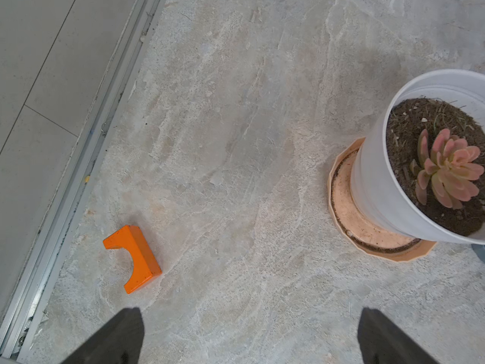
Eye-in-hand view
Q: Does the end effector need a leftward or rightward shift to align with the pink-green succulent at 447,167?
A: right
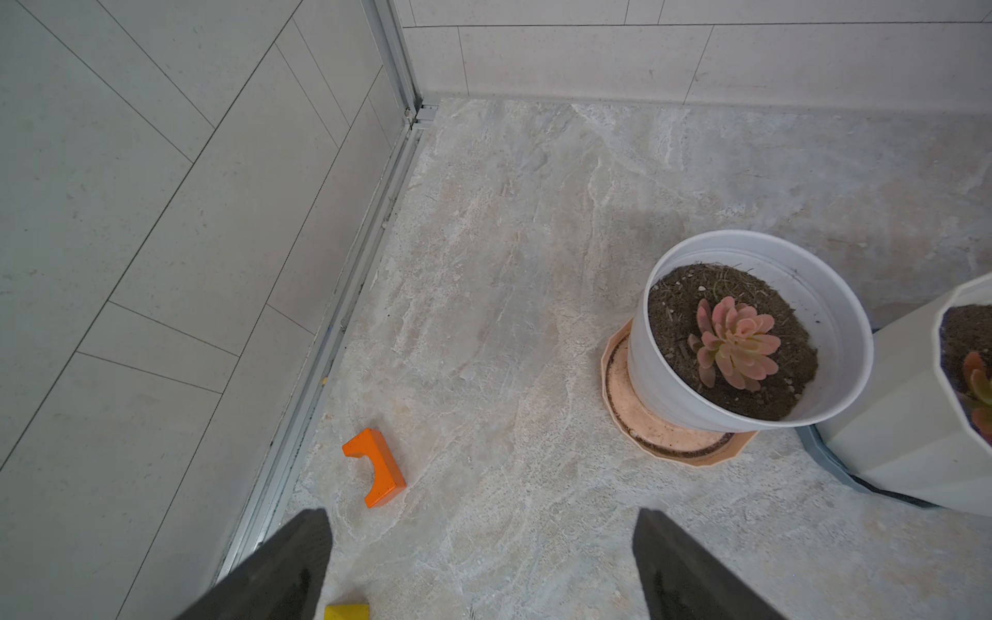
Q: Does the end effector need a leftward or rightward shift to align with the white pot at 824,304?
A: right
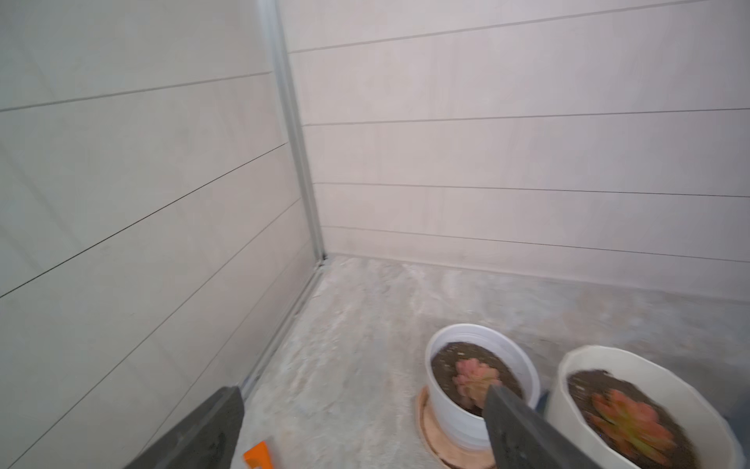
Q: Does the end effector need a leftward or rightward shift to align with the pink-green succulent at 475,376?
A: right
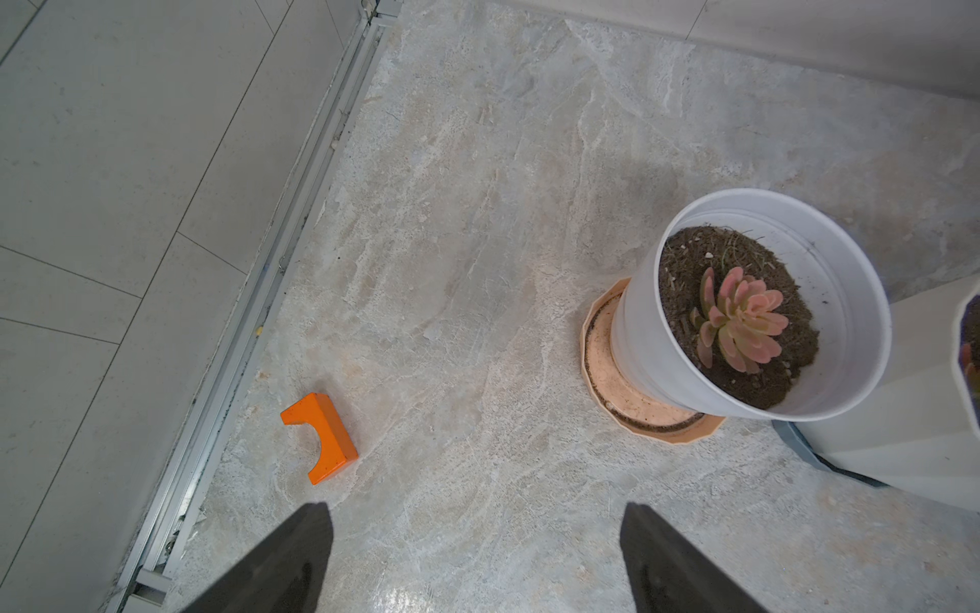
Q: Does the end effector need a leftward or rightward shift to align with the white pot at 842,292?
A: right
